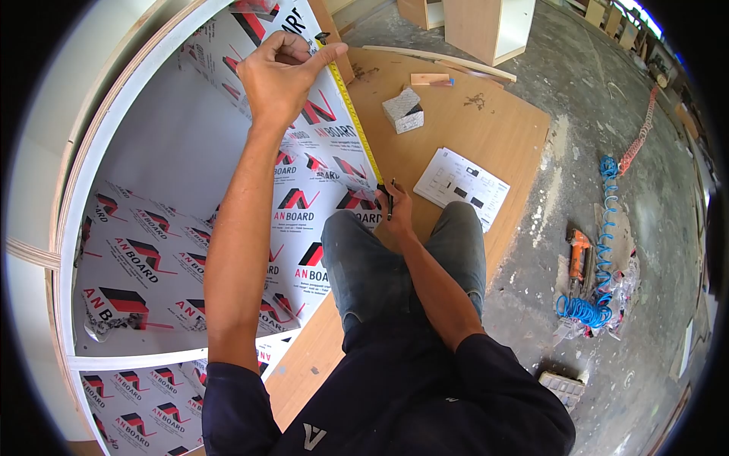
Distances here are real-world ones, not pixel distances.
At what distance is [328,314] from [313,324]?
0.072m

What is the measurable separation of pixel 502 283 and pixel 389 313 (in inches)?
19.86

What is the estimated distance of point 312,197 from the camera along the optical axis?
2.701ft

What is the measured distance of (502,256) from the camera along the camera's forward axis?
0.734m

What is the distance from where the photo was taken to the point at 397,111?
0.787 m

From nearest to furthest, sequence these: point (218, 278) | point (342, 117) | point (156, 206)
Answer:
point (218, 278), point (342, 117), point (156, 206)

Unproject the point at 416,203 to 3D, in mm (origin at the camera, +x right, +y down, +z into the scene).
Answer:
(178, -132, 812)

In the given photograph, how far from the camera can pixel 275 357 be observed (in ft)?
2.402

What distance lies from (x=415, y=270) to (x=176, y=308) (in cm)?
51.9

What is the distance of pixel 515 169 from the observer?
74.0cm

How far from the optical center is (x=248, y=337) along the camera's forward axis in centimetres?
23.7

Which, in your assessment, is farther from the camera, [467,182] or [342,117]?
[467,182]

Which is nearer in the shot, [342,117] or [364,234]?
[342,117]

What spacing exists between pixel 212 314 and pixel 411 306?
391 mm

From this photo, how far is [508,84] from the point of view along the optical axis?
86.4 centimetres

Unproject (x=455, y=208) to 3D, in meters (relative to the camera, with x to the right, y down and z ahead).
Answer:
(0.247, -0.091, 0.616)

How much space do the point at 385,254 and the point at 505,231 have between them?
0.466 meters

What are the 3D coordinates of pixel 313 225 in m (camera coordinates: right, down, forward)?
(-0.183, -0.055, 0.800)

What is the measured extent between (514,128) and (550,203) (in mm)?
352

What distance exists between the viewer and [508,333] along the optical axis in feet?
2.251

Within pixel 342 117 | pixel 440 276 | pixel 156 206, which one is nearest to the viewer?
pixel 342 117

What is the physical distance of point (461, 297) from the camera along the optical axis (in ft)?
1.262

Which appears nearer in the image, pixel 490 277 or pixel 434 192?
pixel 490 277
